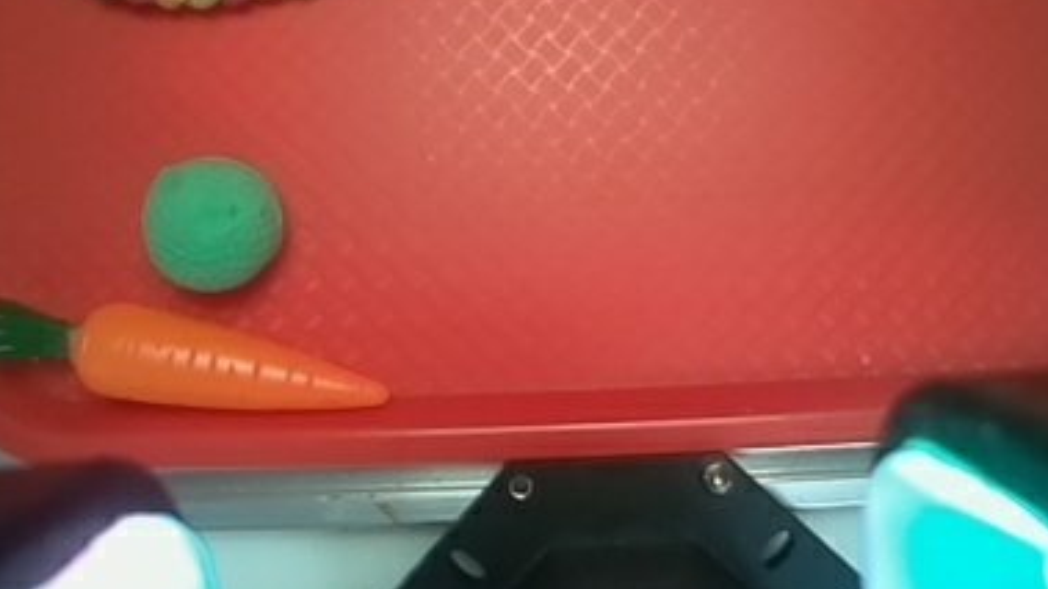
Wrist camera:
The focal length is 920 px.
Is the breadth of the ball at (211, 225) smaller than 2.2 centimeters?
no
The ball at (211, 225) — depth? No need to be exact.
25 centimeters
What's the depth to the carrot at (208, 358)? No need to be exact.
26 centimeters
